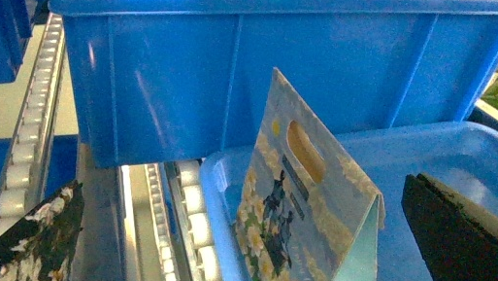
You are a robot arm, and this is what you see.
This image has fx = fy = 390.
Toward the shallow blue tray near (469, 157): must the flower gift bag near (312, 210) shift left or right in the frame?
right
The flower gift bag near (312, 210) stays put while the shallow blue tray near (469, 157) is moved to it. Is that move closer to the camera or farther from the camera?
closer
